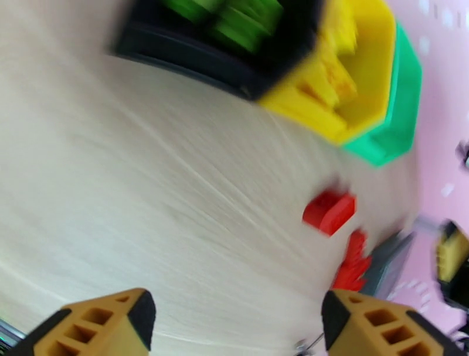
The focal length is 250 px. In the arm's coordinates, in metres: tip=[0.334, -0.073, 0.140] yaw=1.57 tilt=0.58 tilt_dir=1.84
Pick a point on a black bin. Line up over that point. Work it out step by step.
Black bin: pixel (194, 59)
Going straight down, the gripper lands at: (152, 197)
Gap right in the image ≈ 0.023 m
Gap up in the image ≈ 0.103 m
Image right, in the arm's axes = (cos(yaw), sin(yaw)) = (cos(1.57), sin(1.57)) = (0.001, 1.000)
Image up, in the arm's axes = (-sin(yaw), cos(yaw)) = (-1.000, 0.001)
Move = gap right * image right + gap up * image up = 0.023 * (0.001, 1.000) + 0.103 * (-1.000, 0.001) = (-0.103, 0.023) m
New position = tip + move = (0.334, -0.073) + (-0.103, 0.023) = (0.231, -0.050) m
Length of the move = sqrt((-0.103)^2 + 0.023^2) = 0.106 m
Lined up already (within 0.02 m)? 0.106 >= 0.02, so no
